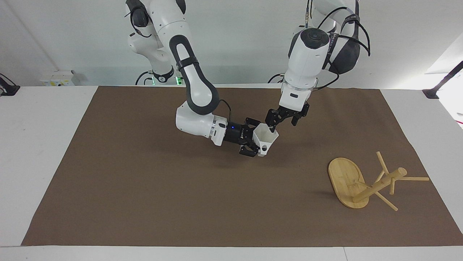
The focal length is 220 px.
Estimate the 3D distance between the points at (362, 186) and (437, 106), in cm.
74.8
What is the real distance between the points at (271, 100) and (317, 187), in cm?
50.6
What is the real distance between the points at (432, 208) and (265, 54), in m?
1.418
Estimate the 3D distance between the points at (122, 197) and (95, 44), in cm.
135.6
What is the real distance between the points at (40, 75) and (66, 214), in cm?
162.1
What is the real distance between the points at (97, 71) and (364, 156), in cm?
203.9
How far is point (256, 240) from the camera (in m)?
0.791
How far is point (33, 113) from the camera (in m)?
1.105
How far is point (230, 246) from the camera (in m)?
0.780
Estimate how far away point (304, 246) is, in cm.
78.1
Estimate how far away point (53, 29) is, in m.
1.575
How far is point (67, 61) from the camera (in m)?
1.793
